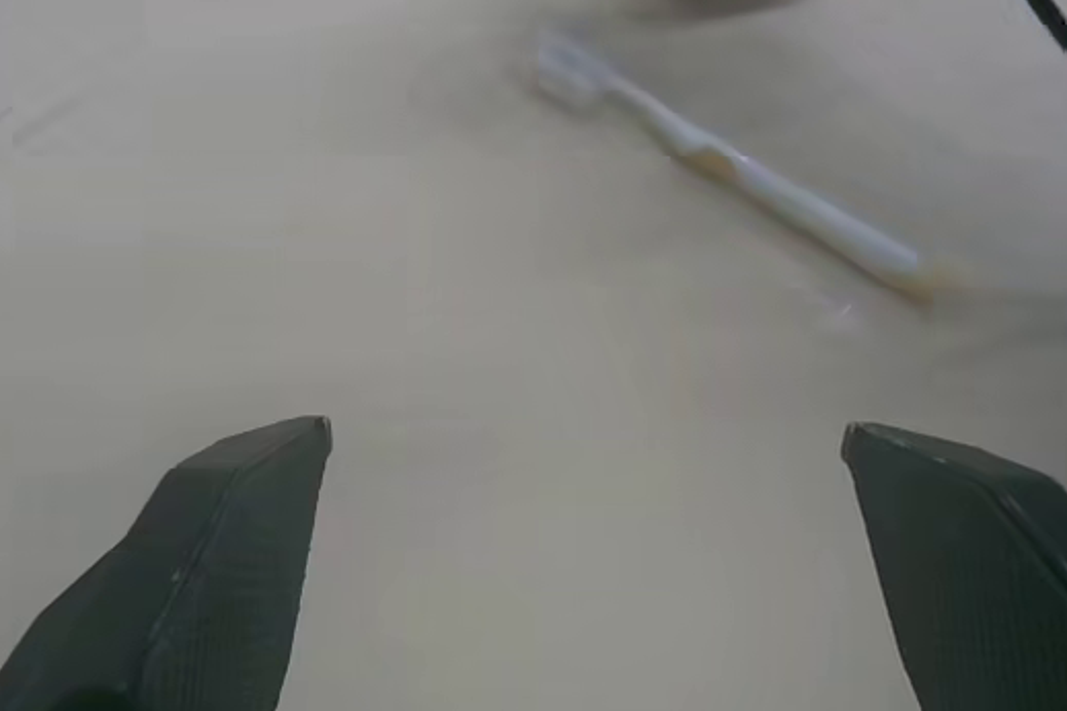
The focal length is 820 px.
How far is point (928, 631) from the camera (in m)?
0.081
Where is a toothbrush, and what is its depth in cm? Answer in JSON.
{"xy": [572, 77], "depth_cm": 30.5}
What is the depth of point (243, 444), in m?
0.088
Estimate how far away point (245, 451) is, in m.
0.083
